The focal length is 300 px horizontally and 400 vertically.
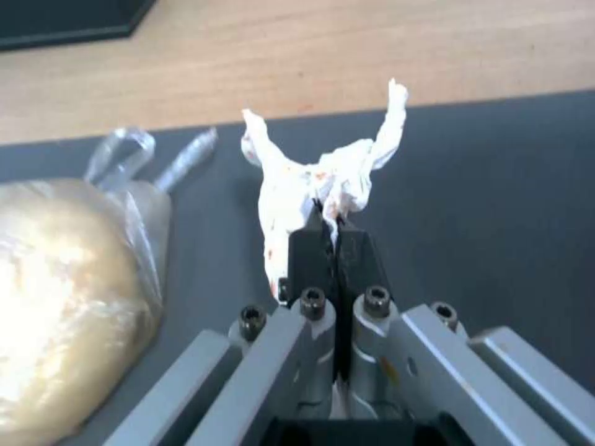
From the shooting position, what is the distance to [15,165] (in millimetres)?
214

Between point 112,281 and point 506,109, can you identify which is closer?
point 112,281

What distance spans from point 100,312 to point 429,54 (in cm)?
25.9

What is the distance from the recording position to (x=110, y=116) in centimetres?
23.9

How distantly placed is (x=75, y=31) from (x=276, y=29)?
230 mm

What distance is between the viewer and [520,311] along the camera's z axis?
12.8 centimetres

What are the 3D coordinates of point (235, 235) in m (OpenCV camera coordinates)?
(-0.034, 0.004, 0.163)

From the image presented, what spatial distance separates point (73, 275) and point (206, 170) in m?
0.099

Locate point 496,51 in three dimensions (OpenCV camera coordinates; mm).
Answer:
(158, -104, 240)

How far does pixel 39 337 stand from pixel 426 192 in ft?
0.574

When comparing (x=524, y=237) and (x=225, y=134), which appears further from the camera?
(x=225, y=134)

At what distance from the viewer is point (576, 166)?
0.167 m

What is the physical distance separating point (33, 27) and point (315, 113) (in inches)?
13.72

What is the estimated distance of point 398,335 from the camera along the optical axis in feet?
0.266

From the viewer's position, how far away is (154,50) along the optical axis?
0.967 feet

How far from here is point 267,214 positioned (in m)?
0.139

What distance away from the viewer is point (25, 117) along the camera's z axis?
0.250 metres

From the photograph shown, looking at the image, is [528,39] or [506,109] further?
[528,39]

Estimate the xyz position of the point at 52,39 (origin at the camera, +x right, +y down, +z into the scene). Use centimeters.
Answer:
(-27.2, -15.3, 33.0)

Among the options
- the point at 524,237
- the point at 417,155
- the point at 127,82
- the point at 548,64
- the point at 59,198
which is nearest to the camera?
the point at 59,198

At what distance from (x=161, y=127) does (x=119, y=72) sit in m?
0.098

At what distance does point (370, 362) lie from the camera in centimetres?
9.2

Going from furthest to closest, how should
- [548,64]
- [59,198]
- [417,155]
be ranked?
1. [548,64]
2. [417,155]
3. [59,198]
